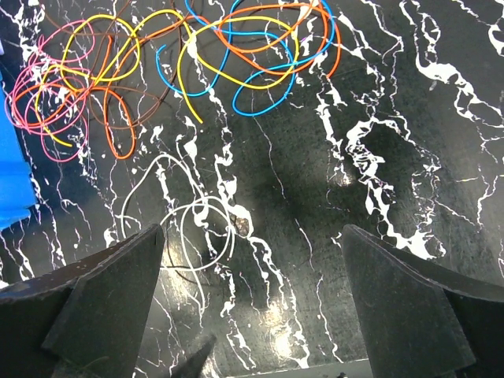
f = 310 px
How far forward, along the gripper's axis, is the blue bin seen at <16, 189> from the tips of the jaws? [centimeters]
17.8 centimeters.
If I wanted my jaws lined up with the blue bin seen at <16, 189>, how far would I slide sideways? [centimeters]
Left by 30.7 centimeters.
